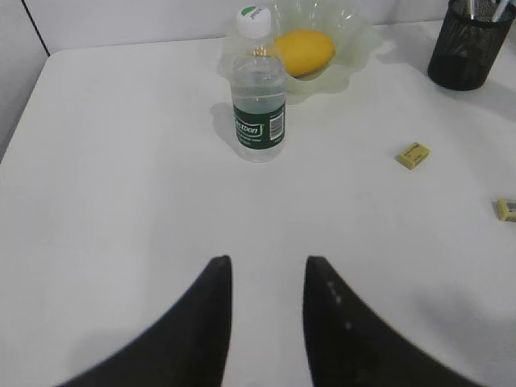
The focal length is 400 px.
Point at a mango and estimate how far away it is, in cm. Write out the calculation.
Location: (305, 50)
Edges: (294, 30), (318, 70)
Span in pixels = sqrt((318 - 294)**2 + (70 - 30)**2) = 47 px
Actual span ~ 6.3 cm
Distance from the camera = focal length * actual span / span in pixels = 400 * 6.3 / 47 = 53.6 cm
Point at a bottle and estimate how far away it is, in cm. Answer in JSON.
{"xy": [258, 97], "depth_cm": 40.1}
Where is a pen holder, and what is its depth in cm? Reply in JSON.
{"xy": [468, 45], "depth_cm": 50.2}
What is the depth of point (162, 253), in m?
0.390
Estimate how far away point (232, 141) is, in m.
0.492
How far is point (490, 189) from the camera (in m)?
0.432
